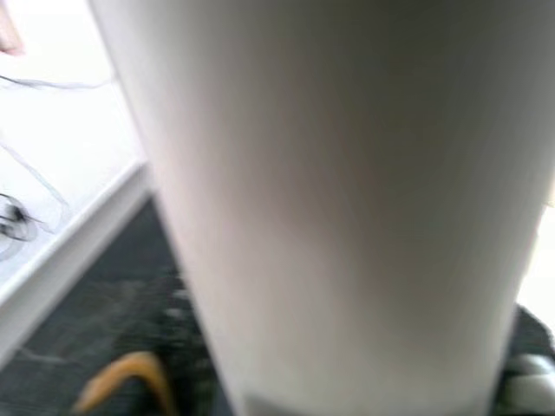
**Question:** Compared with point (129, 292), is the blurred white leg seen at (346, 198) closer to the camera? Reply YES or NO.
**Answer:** YES

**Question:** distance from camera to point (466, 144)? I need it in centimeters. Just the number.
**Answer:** 3.9

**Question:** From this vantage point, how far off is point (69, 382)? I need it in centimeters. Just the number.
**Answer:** 19.9

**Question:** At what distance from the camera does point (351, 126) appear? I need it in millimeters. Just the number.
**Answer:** 39

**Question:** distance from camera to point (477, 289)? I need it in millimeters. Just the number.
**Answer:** 52

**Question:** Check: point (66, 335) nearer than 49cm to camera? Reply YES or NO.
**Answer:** YES

